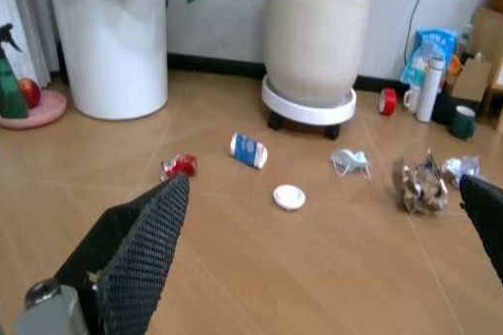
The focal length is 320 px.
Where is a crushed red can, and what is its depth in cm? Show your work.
Pixel: (186, 162)
Edges: (161, 169), (196, 163)
Span in the image = √((196 − 161)² + (169 − 163)²) = 36 px
True span ≈ 10.4 cm
Distance = focal length × true span / span in the image = 320 × 10.4 / 36 = 92.4 cm
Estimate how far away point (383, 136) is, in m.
1.373
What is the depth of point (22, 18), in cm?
112.2
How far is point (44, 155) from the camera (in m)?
0.980
